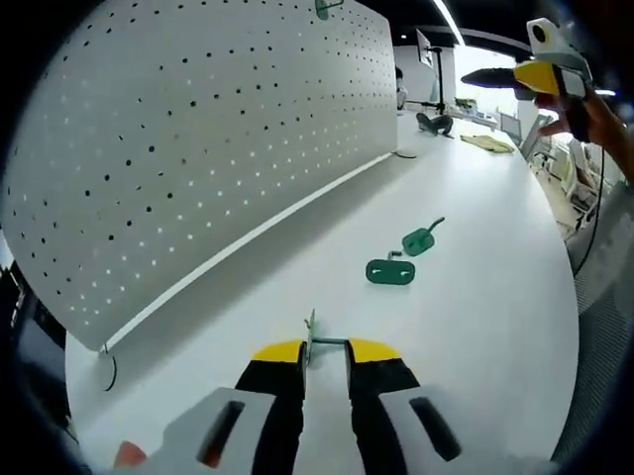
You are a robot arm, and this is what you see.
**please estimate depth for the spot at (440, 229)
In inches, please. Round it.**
about 9 inches

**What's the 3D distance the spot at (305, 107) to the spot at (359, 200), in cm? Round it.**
about 16 centimetres

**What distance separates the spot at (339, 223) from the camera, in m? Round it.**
about 0.26 metres

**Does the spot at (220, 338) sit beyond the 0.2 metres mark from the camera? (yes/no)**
no

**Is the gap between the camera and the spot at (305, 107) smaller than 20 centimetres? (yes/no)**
no

